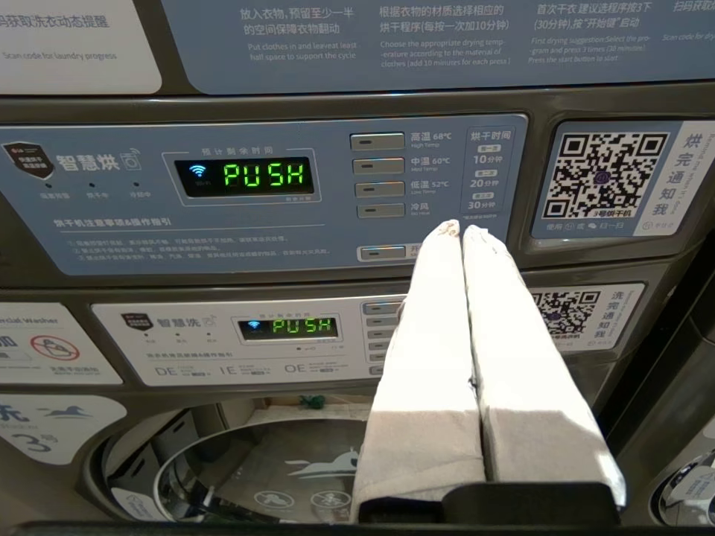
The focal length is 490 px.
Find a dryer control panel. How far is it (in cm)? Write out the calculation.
Location: (237, 187)
Edge pixels: (8, 201), (514, 190)
Span in the image = √((514 - 8)² + (201 - 190)²) = 506 px
Real span ≈ 27.9 cm
Depth = focal length · real span / span in the image = 490 · 27.9 / 506 = 27.0 cm
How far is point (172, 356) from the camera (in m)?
0.379
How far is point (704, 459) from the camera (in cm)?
61.8
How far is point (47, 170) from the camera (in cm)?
25.2
